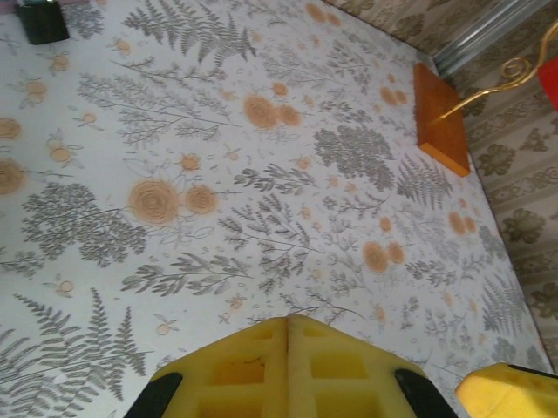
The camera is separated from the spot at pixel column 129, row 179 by 11.2 in.
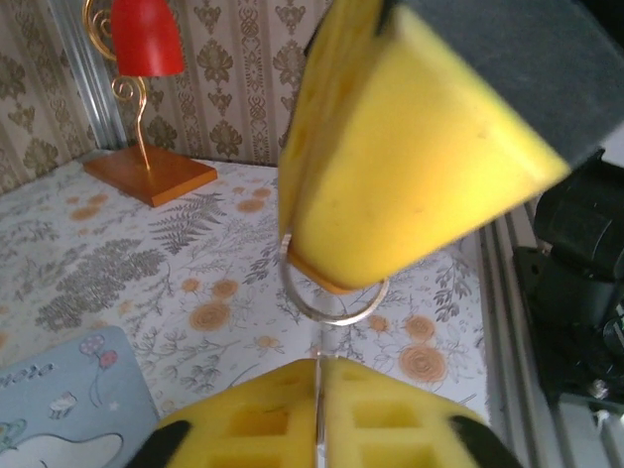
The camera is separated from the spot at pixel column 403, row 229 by 2.3 in.
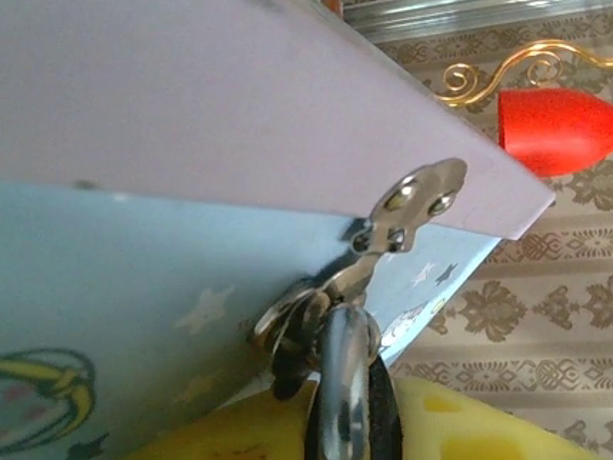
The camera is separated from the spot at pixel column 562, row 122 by 17.6 in.
